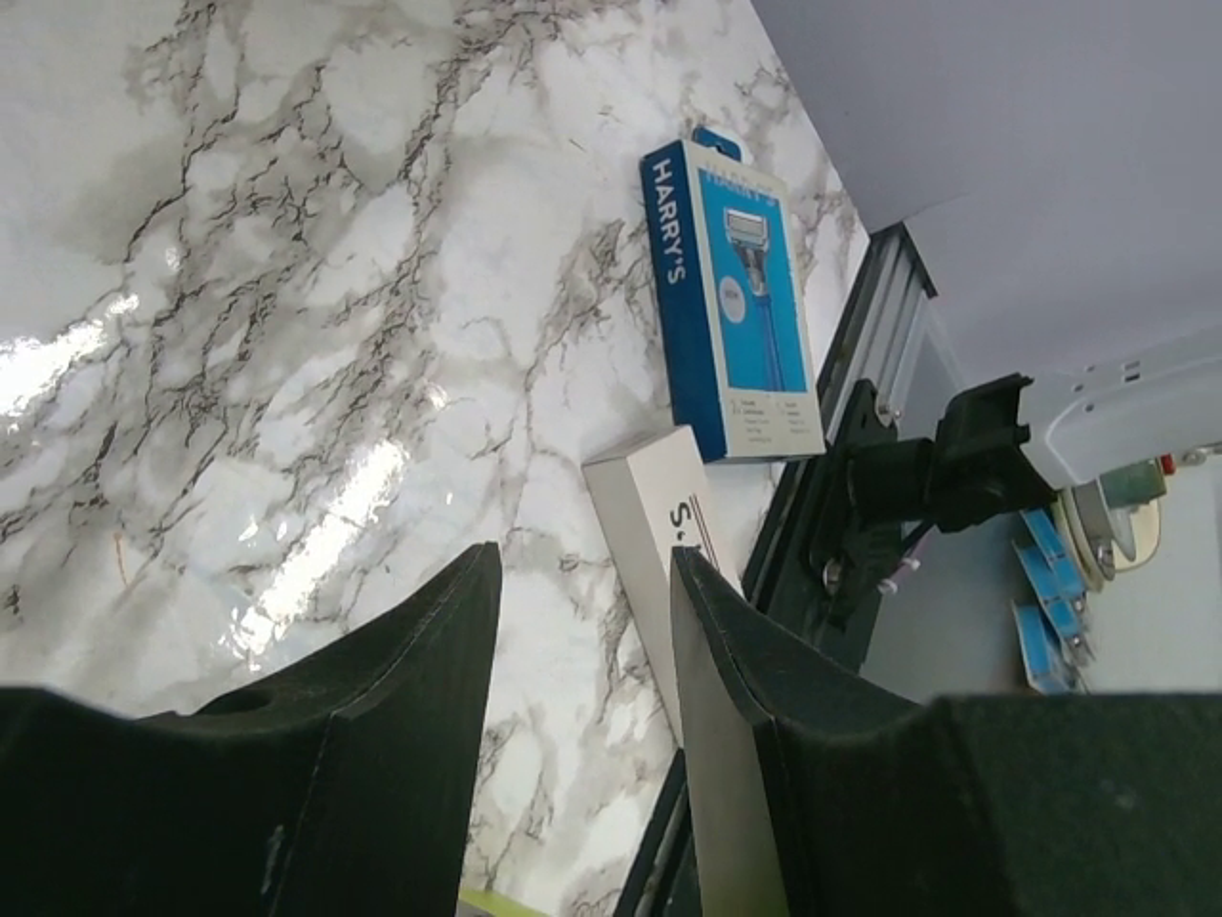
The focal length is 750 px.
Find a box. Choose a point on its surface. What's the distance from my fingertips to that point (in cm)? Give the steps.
Where the fingertips would meet: at (584, 562), depth: about 14.9 cm
Box: at (736, 342), depth: about 44.1 cm
Forward = object depth - fingertip depth = 44.1 - 14.9 = 29.2 cm
Right of the fingertips: about 7.7 cm
Down from the fingertips: about -9.2 cm
Total distance = sqrt(forward^2 + right^2 + down^2) = sqrt(29.2^2 + 7.7^2 + (-9.2)^2) = 31.6 cm
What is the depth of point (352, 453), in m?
0.29
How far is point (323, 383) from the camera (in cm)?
28.9
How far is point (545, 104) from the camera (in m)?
0.40
